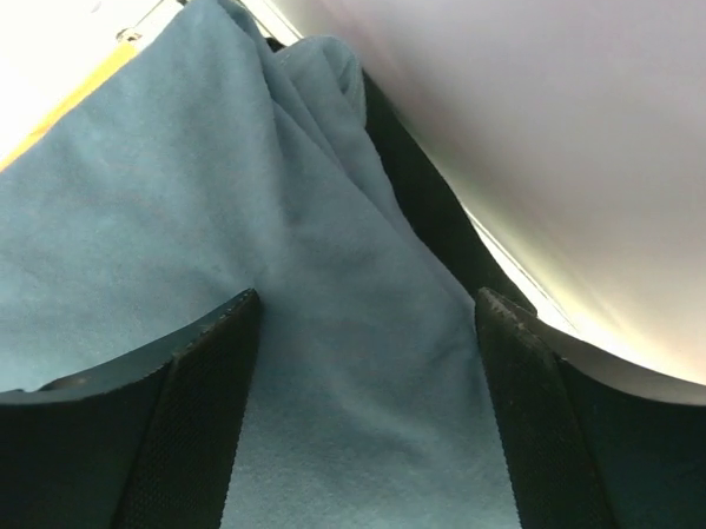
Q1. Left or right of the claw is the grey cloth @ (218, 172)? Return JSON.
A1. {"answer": "left"}

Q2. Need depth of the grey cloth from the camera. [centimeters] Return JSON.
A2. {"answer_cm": 14.0}

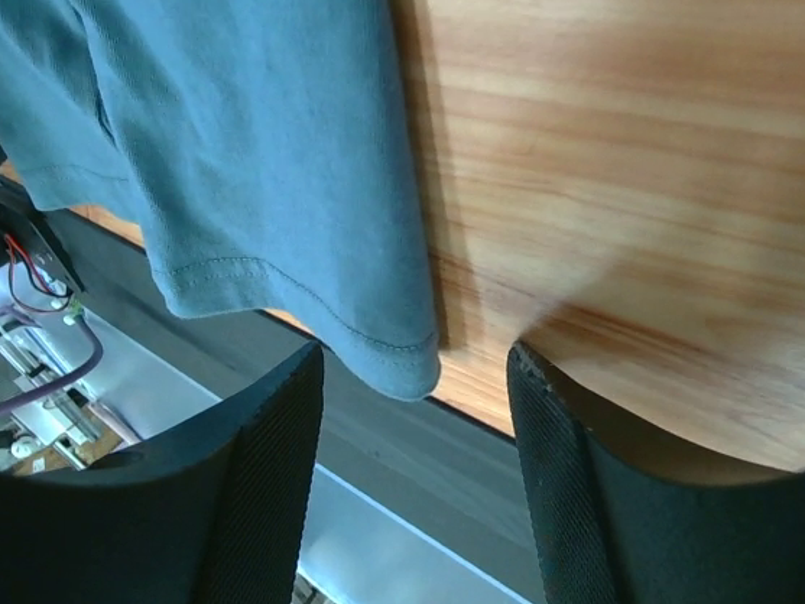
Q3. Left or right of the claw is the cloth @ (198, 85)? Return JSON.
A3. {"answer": "left"}

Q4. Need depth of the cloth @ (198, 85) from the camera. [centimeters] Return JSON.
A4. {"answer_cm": 14.0}

